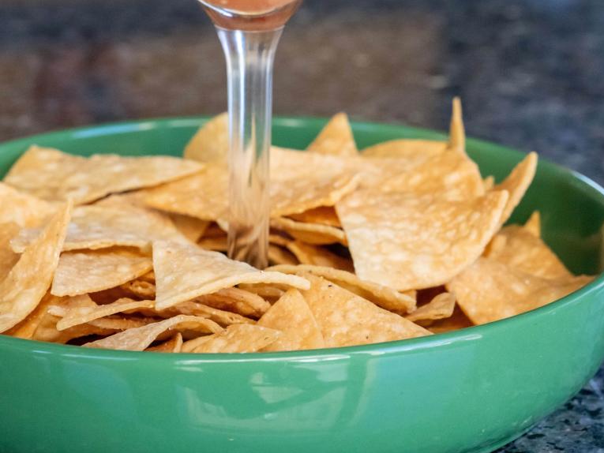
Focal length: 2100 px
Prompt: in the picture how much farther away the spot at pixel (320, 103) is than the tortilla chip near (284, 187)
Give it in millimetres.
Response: 176mm.

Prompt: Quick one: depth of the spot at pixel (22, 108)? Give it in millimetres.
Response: 799mm.

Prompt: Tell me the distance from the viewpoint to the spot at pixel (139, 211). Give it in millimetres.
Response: 621mm.

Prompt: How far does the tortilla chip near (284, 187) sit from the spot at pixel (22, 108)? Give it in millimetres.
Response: 193mm.

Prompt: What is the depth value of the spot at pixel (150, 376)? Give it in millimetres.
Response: 493mm.

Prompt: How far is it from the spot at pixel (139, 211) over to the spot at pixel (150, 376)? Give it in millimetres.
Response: 131mm.

